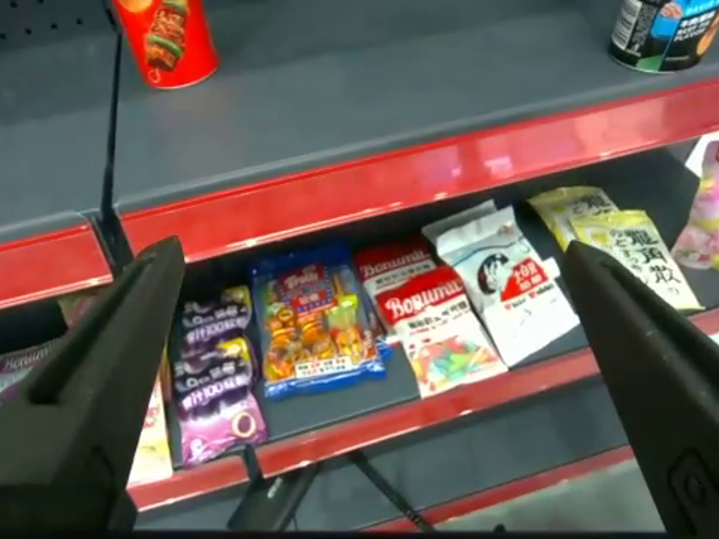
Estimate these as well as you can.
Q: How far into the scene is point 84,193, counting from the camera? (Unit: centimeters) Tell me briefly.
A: From the lens, point 84,193 is about 30.6 cm away.
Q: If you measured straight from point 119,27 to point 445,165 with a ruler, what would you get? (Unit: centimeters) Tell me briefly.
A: The distance separating point 119,27 and point 445,165 is roughly 38.5 cm.
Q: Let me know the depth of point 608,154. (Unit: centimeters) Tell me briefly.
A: Looking through the camera, point 608,154 is about 35.9 cm away.
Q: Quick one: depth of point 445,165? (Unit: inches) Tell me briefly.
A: From the viewpoint of this photo, point 445,165 is 13.1 in away.
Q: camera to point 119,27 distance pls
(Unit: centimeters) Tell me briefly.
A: From the lens, point 119,27 is about 48.8 cm away.
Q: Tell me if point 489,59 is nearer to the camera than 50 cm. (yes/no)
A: yes
